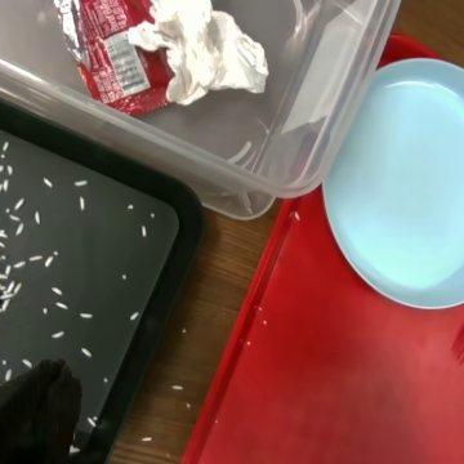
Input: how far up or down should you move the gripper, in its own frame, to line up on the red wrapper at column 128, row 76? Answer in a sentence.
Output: Jog 47 millimetres up.
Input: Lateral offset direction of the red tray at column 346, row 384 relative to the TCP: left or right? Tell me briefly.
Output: From what I can see, right.
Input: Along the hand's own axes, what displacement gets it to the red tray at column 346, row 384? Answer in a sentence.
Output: You'd move 49 millimetres right, 162 millimetres down and 155 millimetres forward.
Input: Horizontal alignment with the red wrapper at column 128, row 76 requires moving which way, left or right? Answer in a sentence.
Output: That's left.
